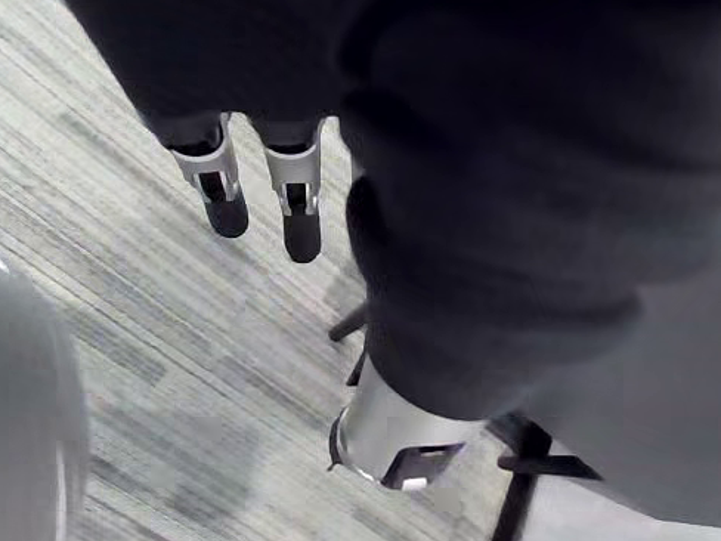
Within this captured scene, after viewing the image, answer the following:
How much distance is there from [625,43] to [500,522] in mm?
853

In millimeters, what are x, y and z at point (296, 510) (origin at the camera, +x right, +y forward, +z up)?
(-90, 590, -334)

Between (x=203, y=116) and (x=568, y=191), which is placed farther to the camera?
(x=203, y=116)

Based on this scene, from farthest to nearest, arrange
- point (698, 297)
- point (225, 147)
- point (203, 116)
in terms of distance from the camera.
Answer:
point (698, 297)
point (225, 147)
point (203, 116)

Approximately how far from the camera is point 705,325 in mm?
314

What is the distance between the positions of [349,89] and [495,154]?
0.025 metres

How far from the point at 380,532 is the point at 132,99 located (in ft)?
2.264

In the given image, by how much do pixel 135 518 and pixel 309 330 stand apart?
1.085ft

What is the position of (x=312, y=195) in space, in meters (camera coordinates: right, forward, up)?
(-0.019, 0.181, 0.029)

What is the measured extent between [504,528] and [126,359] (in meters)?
0.648

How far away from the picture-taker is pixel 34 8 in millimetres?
648

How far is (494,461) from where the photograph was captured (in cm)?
77.7

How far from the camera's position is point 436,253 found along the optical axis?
6.1cm

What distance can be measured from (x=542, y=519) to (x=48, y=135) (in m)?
0.909

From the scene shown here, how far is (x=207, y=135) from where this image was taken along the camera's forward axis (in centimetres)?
12.7

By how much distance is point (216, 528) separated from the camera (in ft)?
1.760

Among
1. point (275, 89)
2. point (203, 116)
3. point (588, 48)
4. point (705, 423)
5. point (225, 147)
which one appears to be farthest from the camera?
point (705, 423)

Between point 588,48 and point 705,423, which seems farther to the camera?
point 705,423

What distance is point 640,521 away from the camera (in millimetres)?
573

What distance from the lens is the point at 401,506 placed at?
666 millimetres

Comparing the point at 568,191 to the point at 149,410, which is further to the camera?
the point at 149,410

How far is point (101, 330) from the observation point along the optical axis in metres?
0.553

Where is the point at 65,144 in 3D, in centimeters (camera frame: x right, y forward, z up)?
(-39.1, 60.6, 16.5)
